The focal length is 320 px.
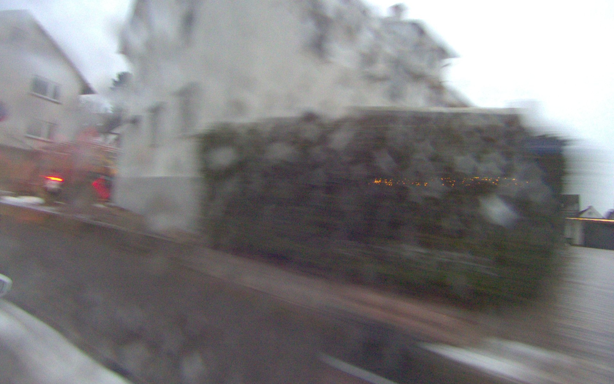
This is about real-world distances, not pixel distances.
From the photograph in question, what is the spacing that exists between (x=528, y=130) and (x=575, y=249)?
1692mm

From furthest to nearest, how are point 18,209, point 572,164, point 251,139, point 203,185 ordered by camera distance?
1. point 18,209
2. point 203,185
3. point 251,139
4. point 572,164

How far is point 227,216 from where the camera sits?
501 centimetres

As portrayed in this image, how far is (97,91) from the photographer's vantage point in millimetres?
26044

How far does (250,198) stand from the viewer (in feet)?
16.3

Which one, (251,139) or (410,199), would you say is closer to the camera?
(410,199)

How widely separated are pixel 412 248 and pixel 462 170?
101 cm

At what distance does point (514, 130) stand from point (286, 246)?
9.99 ft

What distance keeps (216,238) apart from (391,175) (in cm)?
290

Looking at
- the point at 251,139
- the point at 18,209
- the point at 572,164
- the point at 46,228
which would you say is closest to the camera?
the point at 572,164

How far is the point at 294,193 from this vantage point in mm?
4420

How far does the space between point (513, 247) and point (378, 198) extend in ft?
4.80

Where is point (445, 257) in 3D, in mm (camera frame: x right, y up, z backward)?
(1511, -598, -3485)

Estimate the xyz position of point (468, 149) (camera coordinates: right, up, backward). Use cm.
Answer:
(166, 51, -327)

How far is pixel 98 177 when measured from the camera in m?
19.6

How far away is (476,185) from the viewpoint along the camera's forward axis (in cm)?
334

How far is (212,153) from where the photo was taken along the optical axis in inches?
202

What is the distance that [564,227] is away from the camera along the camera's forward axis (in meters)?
3.58

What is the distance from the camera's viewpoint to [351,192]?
4.04 m

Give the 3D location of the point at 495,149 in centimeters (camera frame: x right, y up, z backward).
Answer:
(199, 52, -336)

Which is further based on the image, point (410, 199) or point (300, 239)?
point (300, 239)

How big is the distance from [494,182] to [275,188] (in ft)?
8.94

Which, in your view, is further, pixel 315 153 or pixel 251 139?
pixel 251 139
